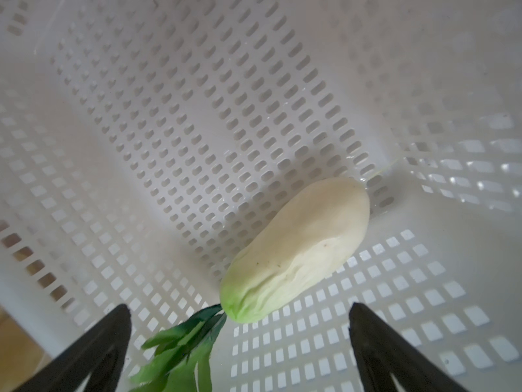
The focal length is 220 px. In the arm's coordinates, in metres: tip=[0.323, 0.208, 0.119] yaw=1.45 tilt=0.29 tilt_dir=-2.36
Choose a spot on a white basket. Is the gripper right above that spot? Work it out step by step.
White basket: pixel (157, 101)
Spot straight below the gripper: (260, 239)
Error right in the picture ≈ -0.091 m
Error up in the picture ≈ 0.090 m
Picture right, in the arm's axes = (cos(yaw), sin(yaw)) = (cos(1.45), sin(1.45)) = (0.121, 0.993)
Picture up, in the arm's axes = (-sin(yaw), cos(yaw)) = (-0.993, 0.121)
Move = error right · picture right + error up · picture up = -0.091 · (0.121, 0.993) + 0.090 · (-0.993, 0.121) = (-0.100, -0.079) m
Goal = tip + move = (0.323, 0.208) + (-0.100, -0.079) = (0.223, 0.129) m
Length of the move = √((-0.100)² + (-0.079)²) = 0.127 m
Lined up (within 0.02 m)? 0.127 ≥ 0.02, so no
